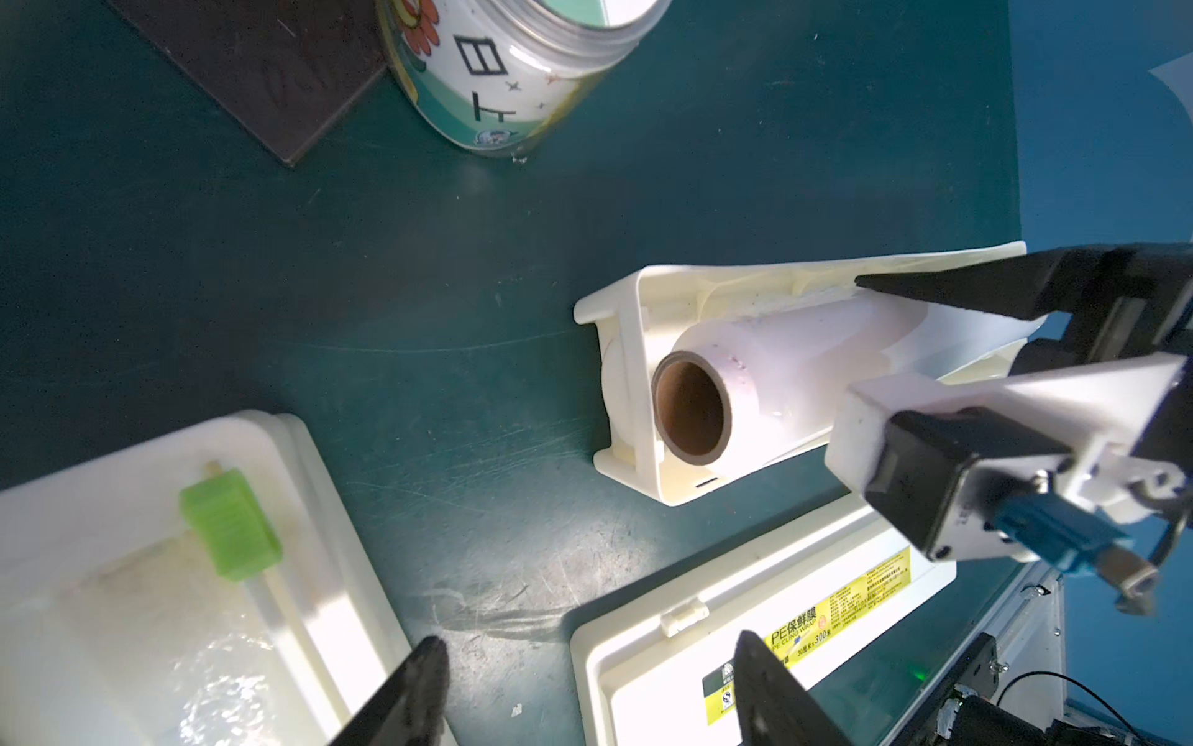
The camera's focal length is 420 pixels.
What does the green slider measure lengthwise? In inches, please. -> 0.9 in.
